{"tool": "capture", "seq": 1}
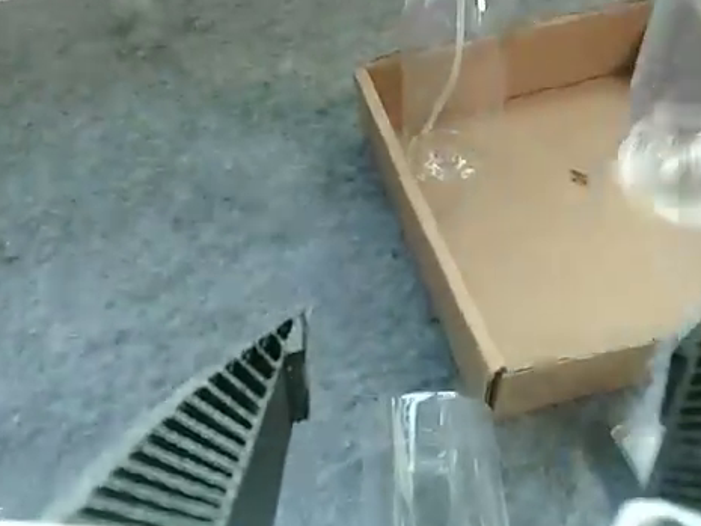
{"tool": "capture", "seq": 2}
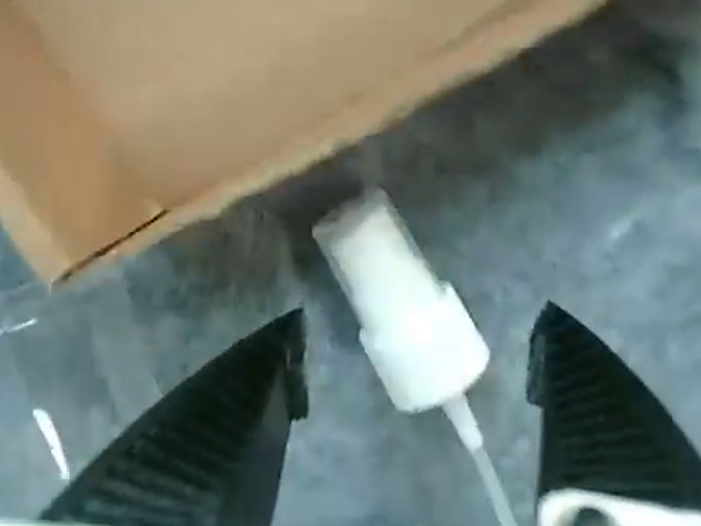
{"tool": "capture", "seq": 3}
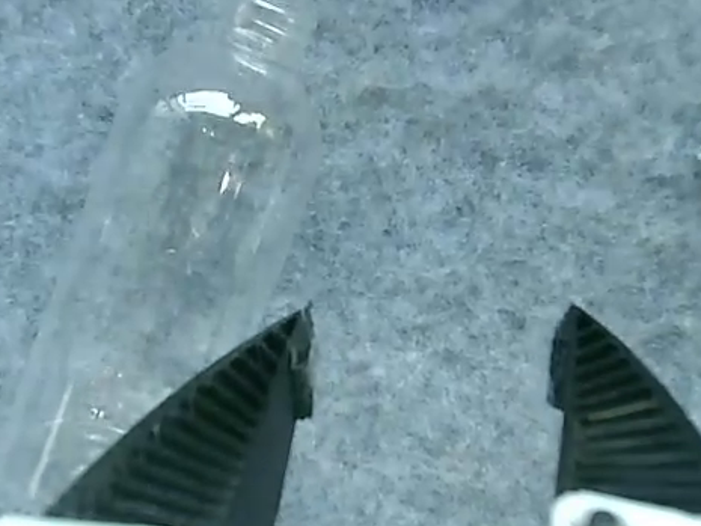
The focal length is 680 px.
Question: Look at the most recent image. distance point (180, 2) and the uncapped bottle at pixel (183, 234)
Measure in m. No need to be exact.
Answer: Around 0.05 meters

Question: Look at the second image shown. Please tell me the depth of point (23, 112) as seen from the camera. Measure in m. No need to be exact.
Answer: Around 0.11 meters

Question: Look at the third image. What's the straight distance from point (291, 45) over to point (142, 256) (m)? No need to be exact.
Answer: Around 0.06 meters

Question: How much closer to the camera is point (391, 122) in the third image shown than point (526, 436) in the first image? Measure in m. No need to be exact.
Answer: 0.08 meters

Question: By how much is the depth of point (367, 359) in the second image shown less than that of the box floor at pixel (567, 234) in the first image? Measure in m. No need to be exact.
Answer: 0.13 meters

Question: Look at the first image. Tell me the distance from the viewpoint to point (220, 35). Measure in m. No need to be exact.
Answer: Around 0.37 meters

